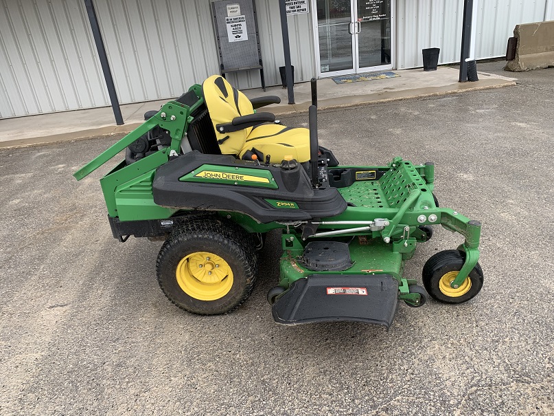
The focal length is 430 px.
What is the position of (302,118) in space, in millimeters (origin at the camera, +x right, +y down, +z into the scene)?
(436, -1533, 7410)

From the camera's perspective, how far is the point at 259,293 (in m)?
3.02

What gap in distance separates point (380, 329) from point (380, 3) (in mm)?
9226

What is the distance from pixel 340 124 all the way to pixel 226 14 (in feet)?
13.9

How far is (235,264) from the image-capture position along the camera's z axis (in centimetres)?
265

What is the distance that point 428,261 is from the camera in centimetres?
272

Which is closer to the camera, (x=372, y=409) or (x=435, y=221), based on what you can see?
(x=372, y=409)

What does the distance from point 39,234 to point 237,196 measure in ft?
9.02

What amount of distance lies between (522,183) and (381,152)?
1.72m

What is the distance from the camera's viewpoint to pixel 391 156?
17.7 ft

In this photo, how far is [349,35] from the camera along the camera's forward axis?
1008 cm

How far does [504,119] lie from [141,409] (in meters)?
6.20

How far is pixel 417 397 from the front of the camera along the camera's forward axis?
2117 millimetres

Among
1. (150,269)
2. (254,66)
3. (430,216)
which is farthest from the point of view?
(254,66)

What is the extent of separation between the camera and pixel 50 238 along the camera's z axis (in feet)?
13.5

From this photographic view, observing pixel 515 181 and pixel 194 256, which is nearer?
pixel 194 256

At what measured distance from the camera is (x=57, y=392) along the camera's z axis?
2.35 metres

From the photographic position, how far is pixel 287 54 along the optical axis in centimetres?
780

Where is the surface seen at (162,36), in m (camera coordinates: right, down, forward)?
(-2.55, -3.81, 9.61)

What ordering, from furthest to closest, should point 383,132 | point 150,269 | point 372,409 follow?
point 383,132
point 150,269
point 372,409

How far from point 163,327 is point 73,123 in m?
7.41

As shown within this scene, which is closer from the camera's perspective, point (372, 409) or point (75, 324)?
point (372, 409)

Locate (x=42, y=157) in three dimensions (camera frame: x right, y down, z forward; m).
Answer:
(-3.77, -0.80, 6.92)
